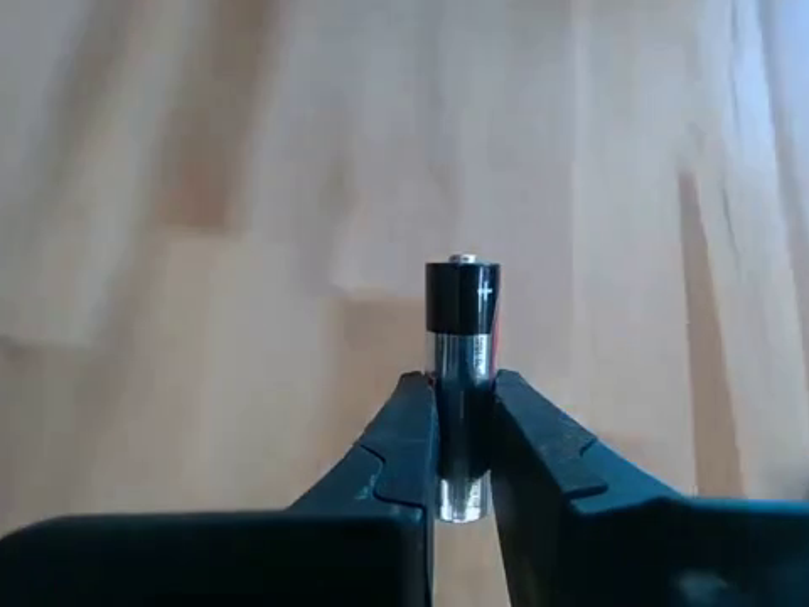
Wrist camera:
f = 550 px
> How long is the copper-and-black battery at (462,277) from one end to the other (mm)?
Estimated 47mm.
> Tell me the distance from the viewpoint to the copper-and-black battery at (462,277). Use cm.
9.8cm, roughly.
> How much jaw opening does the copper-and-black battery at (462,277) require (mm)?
It measures about 11mm.
